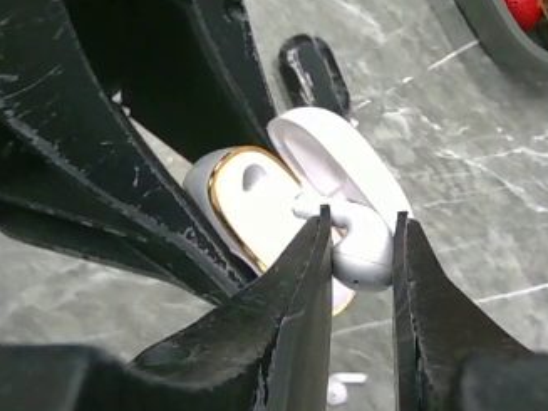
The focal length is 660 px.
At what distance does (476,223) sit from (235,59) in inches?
13.80

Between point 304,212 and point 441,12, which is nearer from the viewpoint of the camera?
point 304,212

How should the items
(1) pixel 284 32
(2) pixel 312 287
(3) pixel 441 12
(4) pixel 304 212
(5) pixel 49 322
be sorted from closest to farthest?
1. (2) pixel 312 287
2. (4) pixel 304 212
3. (5) pixel 49 322
4. (1) pixel 284 32
5. (3) pixel 441 12

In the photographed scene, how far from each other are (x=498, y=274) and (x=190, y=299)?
22.3 cm

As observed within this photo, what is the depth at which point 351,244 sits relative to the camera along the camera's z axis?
0.457ft

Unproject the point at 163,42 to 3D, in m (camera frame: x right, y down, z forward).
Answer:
(-0.028, -0.042, 0.175)

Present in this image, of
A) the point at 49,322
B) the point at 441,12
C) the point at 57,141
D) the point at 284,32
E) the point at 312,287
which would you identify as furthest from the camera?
the point at 441,12

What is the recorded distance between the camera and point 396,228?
0.134m

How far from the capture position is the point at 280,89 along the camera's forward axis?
0.454 metres

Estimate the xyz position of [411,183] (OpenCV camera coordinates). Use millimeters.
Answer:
(99, -16, 469)

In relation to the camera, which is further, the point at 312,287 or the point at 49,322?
the point at 49,322

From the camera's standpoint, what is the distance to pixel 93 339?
410mm

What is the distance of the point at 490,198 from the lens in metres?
0.483

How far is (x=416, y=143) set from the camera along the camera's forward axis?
475mm

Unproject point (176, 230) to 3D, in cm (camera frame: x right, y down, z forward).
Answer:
(-2.3, 0.6, 16.6)

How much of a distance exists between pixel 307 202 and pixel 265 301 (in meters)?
0.073

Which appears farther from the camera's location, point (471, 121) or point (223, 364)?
point (471, 121)

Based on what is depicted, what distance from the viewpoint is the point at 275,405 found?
0.073m

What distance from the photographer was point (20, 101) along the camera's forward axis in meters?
0.130

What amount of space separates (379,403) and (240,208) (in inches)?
12.25

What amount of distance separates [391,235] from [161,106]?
0.294 feet

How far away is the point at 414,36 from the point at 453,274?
18.1 cm

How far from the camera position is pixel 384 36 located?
47.9 centimetres
